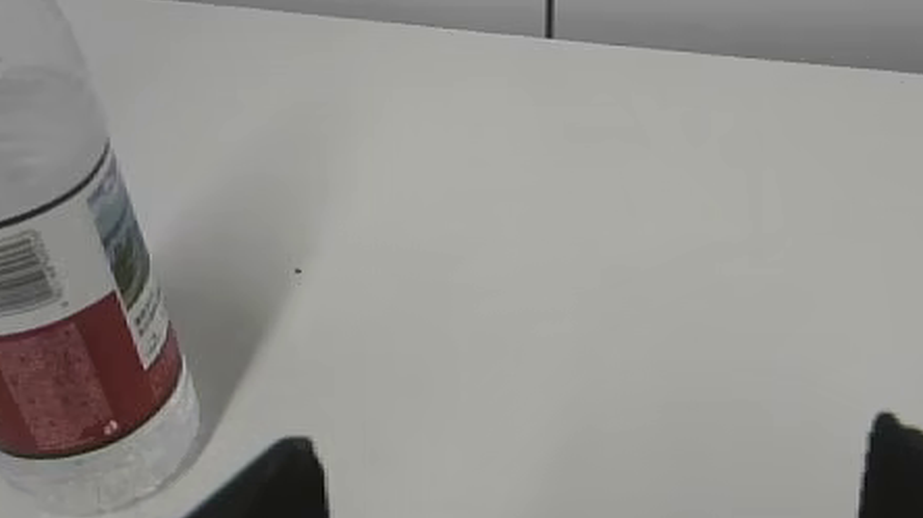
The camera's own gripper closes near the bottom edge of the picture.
How far to go forward till I'm level with the bottle in centimeters? -> 15.6 cm
Which way is the bottle from the gripper, left or right? -> left
